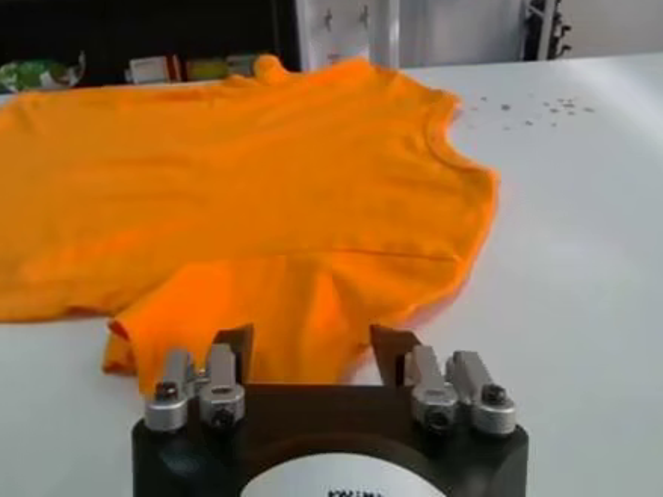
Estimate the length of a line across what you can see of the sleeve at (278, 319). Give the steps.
Real size ≈ 14.9 cm
Edge pixels: (110, 328), (413, 313)
Size in pixels = √((413 − 110)² + (328 − 313)²) = 303 px
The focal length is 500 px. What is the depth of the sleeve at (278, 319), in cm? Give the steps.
Distance from the camera = focal length × real size / size in pixels = 500 × 14.9 / 303 = 24.6 cm
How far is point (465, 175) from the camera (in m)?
0.356
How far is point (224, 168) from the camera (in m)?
0.415
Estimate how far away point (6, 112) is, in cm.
60.1
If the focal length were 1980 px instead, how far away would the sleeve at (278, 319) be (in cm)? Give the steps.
Distance from the camera = focal length × real size / size in pixels = 1980 × 14.9 / 303 = 97.4 cm
